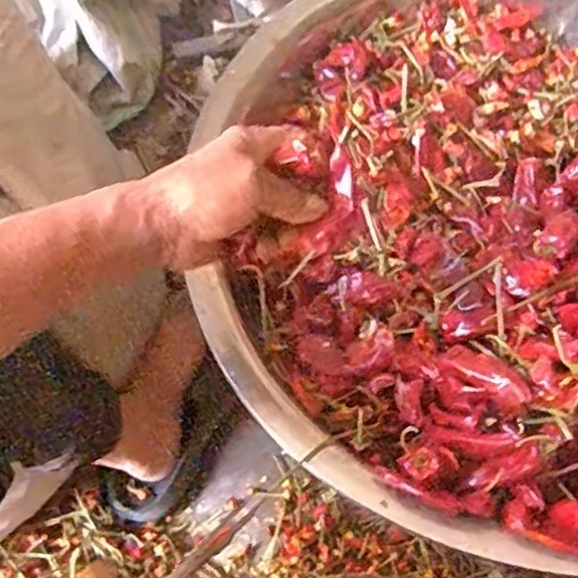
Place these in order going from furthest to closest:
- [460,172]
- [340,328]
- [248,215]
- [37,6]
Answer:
[37,6], [460,172], [340,328], [248,215]

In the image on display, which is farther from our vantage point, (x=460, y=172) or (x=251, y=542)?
(x=251, y=542)

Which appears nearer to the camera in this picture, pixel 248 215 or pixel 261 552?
pixel 248 215

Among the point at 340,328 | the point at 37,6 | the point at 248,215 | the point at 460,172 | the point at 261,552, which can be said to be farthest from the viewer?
the point at 37,6

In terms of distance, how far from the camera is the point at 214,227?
435 mm

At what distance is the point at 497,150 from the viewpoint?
27.62 inches

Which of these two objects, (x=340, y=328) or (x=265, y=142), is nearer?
(x=265, y=142)

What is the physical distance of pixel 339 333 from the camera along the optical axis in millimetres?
580

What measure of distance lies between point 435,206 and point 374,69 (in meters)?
0.17

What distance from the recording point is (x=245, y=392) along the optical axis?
1.712ft

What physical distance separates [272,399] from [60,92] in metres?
0.29

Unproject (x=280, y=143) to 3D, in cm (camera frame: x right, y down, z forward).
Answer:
(-0.3, -9.0, 45.8)

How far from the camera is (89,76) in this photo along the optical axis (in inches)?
42.76

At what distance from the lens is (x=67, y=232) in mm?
402

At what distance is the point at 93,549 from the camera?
0.75 meters

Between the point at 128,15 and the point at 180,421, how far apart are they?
2.056 ft

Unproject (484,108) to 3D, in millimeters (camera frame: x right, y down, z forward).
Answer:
(204, -182, 717)

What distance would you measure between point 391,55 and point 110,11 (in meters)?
0.52

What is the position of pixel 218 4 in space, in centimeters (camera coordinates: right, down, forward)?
(-10.5, -44.6, 119.3)

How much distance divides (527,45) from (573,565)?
57.7 centimetres

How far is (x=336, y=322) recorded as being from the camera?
58.5 centimetres

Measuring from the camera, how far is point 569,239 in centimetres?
55.6

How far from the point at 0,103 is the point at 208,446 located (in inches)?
16.76
